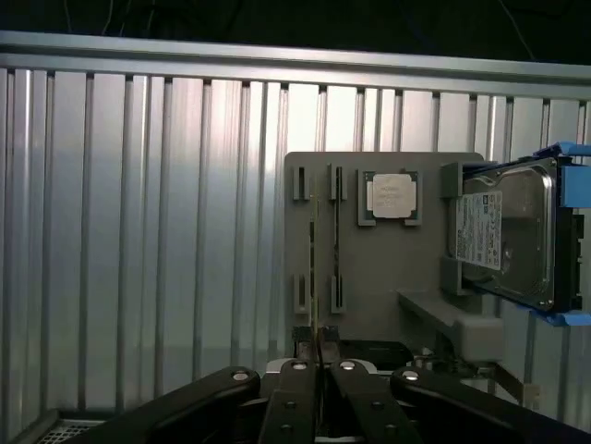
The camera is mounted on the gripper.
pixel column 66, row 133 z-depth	0.37 meters
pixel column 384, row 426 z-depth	0.08 meters
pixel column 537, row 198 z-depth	0.24 meters
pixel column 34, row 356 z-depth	0.37 meters
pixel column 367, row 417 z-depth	0.08 meters
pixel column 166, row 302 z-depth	0.38 meters
